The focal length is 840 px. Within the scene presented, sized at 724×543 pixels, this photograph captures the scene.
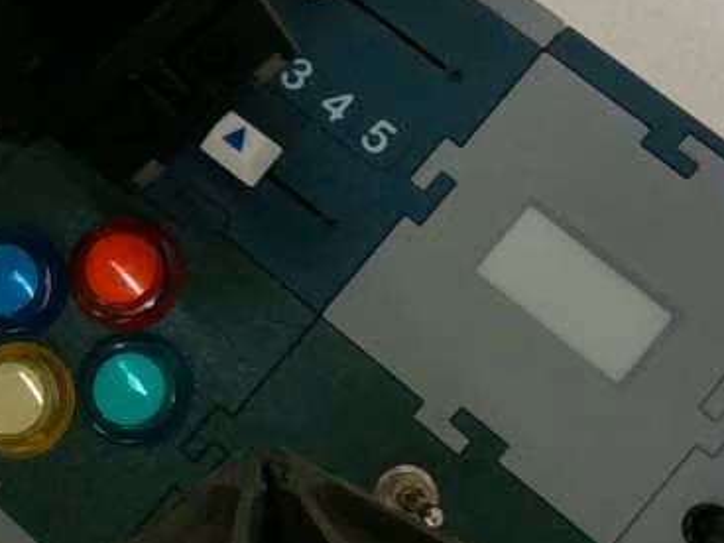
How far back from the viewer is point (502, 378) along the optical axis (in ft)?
0.775

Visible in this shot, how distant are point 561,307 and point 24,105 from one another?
167mm

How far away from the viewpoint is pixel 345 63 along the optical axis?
24.7 centimetres

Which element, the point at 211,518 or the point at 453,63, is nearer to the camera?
the point at 211,518

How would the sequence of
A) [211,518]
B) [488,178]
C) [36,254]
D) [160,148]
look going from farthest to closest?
[488,178] > [36,254] > [160,148] > [211,518]

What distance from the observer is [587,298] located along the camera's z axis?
0.242 meters

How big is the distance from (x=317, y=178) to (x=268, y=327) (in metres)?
0.045

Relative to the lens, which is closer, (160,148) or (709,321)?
(160,148)

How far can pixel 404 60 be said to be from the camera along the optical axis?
249 millimetres

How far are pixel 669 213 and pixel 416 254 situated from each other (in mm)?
70

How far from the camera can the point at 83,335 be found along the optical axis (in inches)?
8.97

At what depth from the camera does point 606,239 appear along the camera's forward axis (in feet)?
0.806

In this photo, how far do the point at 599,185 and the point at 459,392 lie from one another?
70mm

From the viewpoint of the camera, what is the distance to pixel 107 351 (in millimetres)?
223

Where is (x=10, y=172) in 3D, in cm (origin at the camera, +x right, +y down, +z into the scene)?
(-10.2, -3.0, 23.4)

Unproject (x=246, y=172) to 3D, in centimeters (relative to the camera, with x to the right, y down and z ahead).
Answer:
(-3.3, -2.8, 23.4)

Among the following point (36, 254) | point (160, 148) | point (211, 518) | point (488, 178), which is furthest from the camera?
point (488, 178)

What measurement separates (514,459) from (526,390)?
1.9 cm

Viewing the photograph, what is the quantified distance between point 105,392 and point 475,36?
145mm

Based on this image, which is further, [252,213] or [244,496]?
[252,213]

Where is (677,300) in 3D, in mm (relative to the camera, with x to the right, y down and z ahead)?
(84, 8, 244)

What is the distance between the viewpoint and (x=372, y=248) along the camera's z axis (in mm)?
239

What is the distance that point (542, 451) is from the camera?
9.19 inches
